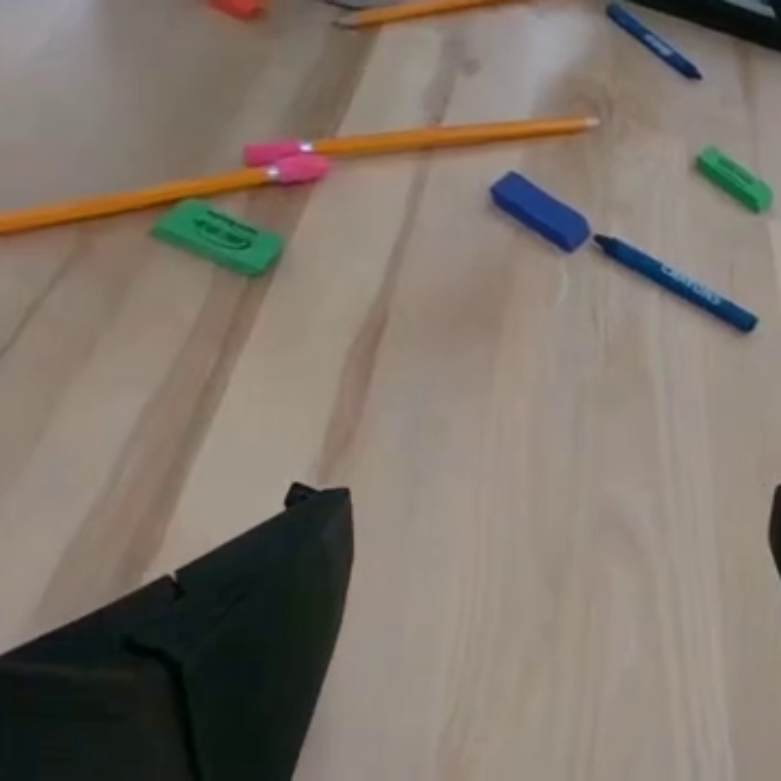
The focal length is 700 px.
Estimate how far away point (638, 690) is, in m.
0.221
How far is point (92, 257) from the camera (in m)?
0.262
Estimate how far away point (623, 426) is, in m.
0.281
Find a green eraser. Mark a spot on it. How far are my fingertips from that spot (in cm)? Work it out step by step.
Where the fingertips would meet: at (561, 513), depth ≈ 10.9 cm
Green eraser: at (198, 228), depth ≈ 27.4 cm
Forward = object depth − fingertip depth = 27.4 − 10.9 = 16.5 cm
Right of the fingertips ≈ -12.7 cm
Down from the fingertips ≈ -8.3 cm
Distance = √(forward² + right² + down²) = √(16.5² + (-12.7)² + (-8.3)²) = 22.4 cm
